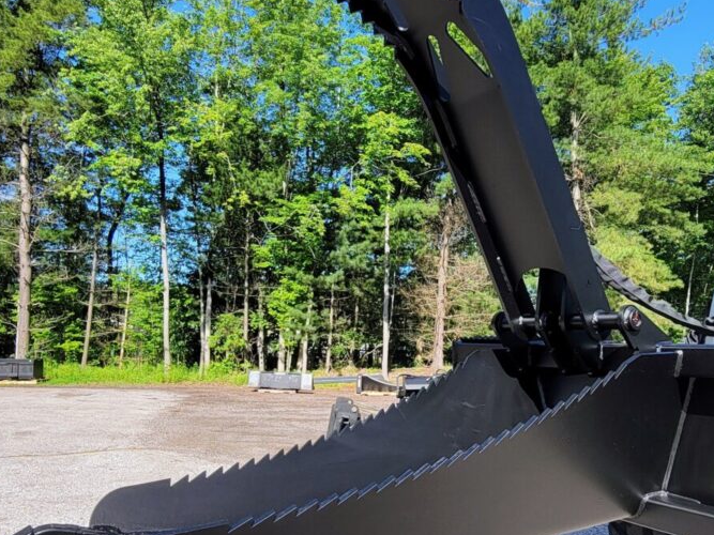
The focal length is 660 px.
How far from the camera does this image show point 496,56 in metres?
1.69

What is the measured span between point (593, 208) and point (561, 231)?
21.0 meters

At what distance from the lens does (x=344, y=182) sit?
80.2 ft

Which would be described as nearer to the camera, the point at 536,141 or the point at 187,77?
the point at 536,141

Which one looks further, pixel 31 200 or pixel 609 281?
pixel 31 200

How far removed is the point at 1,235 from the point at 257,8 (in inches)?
469

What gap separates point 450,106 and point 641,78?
22.6 meters

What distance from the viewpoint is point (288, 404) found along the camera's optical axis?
1354 centimetres

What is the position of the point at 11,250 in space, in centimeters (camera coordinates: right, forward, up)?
(-1232, 2386, 44)

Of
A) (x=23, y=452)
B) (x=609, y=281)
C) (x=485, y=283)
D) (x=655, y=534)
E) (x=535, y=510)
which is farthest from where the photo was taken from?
(x=485, y=283)

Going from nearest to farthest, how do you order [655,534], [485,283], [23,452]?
[655,534] → [23,452] → [485,283]

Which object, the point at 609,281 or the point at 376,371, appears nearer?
the point at 609,281

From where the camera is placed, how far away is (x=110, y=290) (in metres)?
26.9

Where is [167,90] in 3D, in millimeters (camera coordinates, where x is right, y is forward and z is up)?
(-6311, 22967, 5744)

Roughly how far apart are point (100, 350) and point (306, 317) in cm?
930

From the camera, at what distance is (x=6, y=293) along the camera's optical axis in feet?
88.5

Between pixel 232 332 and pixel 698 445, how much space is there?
78.8 ft

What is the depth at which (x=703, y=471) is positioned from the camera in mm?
1625

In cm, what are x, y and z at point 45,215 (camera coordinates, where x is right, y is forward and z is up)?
(-1102, 2385, 168)

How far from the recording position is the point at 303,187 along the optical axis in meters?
24.3

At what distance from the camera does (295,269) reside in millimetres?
23618

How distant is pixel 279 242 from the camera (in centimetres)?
2352

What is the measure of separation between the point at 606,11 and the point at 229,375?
16.4 meters
